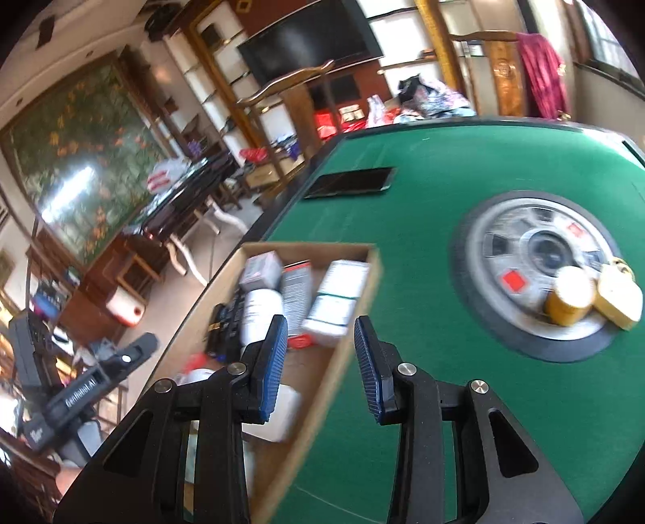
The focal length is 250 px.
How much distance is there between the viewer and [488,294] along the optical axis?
0.183 metres

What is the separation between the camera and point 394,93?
1676mm

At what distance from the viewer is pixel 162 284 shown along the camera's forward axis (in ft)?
7.234

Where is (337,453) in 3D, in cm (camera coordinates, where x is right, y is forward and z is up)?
(1.5, 14.8, -14.4)

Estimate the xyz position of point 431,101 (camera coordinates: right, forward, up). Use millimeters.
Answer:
(757, 1274, 1082)

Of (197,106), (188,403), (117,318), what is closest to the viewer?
(188,403)

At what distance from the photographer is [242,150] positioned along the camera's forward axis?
2.542 meters

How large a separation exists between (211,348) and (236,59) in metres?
2.793

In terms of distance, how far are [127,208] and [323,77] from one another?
2.557m

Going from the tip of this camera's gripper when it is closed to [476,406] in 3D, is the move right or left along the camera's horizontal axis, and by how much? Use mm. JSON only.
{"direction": "right", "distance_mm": 45}

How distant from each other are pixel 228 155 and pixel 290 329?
1.724 m

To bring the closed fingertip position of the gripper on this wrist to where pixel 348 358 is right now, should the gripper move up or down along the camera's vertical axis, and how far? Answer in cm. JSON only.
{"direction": "down", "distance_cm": 4.4}

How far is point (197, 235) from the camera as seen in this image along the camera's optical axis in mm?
2577

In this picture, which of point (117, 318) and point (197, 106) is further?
point (197, 106)

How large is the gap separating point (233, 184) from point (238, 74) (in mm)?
1290

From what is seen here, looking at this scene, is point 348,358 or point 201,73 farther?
point 201,73

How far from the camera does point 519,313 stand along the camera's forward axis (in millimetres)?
156

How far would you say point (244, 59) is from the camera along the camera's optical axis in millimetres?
1702

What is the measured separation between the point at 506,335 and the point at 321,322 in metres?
0.156

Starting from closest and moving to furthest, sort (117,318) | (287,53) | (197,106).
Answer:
(287,53) < (117,318) < (197,106)

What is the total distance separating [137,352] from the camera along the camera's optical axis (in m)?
0.155

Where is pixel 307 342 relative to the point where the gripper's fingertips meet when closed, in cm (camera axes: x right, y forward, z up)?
(-1.0, 8.2, -3.2)

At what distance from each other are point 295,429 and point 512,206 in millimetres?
331

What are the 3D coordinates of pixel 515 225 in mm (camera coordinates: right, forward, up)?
(219, 211, 43)

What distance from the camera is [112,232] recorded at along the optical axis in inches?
78.33

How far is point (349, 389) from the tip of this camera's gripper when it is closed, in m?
0.089

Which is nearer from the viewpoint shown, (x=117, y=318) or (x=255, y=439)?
(x=255, y=439)
